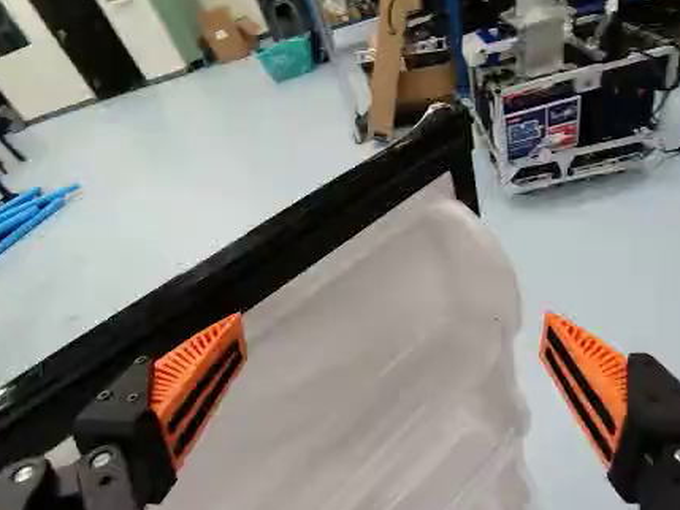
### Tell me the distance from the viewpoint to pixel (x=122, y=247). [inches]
84.0 inches, roughly.

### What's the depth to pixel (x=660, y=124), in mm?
1156 millimeters from the camera.

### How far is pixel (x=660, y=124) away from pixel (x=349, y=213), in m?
They're about 1.500 meters apart.

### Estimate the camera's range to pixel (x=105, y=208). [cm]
Pixel (x=105, y=208) sits about 267.0 centimeters away.

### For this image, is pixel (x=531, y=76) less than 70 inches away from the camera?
yes

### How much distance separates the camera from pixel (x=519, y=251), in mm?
1210 millimeters from the camera.

